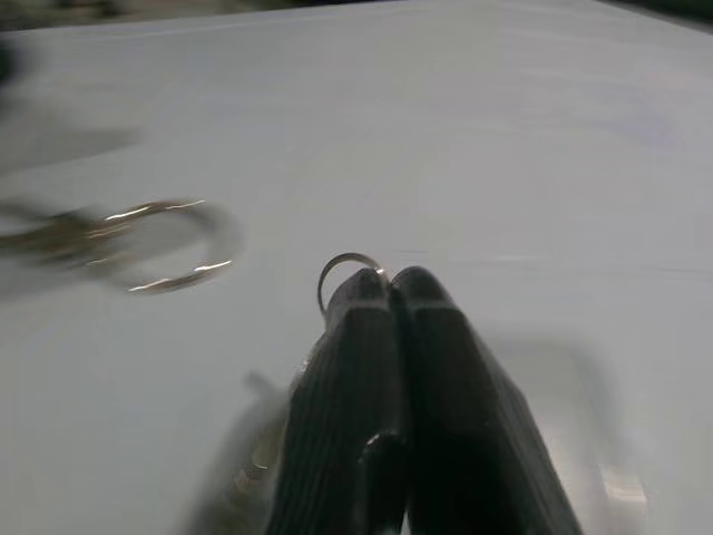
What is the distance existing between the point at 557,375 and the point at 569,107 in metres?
0.215

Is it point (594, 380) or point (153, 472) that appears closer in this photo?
point (153, 472)

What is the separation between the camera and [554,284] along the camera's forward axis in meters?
0.162

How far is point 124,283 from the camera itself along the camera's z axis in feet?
0.456

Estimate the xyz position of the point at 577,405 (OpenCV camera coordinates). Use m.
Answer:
(0.064, 0.041, 0.126)

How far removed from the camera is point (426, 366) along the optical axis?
0.213 feet

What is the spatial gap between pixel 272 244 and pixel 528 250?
98 millimetres

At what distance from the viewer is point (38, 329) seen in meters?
0.126

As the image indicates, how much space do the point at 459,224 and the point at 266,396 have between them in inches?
4.07

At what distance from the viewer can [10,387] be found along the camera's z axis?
11.4 cm

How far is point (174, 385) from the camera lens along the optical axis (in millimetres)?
118

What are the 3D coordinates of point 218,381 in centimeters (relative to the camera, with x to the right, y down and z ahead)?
(-3.7, 3.2, 12.0)

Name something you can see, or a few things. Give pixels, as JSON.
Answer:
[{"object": "small ring", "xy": [347, 273]}]

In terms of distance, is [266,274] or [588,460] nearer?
[588,460]

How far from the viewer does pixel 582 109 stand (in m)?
0.282

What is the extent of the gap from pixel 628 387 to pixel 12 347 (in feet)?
0.580

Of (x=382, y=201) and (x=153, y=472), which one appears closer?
(x=153, y=472)

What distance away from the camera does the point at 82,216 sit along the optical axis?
0.156 m
